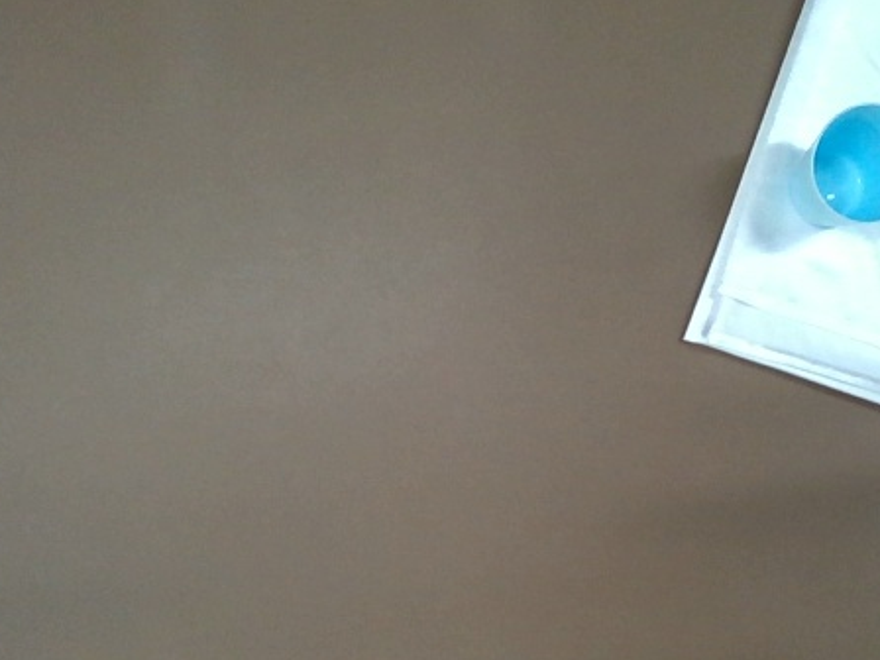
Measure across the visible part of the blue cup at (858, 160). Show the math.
True span ≈ 7.7 cm
Opposite edges: (853, 108), (864, 221)
Span in pixels = √((864 - 853)² + (221 - 108)²) = 114 px
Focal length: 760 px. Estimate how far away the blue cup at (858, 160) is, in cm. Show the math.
Distance = focal length × true span / span in pixels = 760 × 7.7 / 114 = 51.3 cm
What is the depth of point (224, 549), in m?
0.62
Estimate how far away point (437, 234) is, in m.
0.59
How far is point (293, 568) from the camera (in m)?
0.62
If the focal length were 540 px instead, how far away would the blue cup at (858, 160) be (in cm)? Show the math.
Distance = focal length × true span / span in pixels = 540 × 7.7 / 114 = 36.5 cm
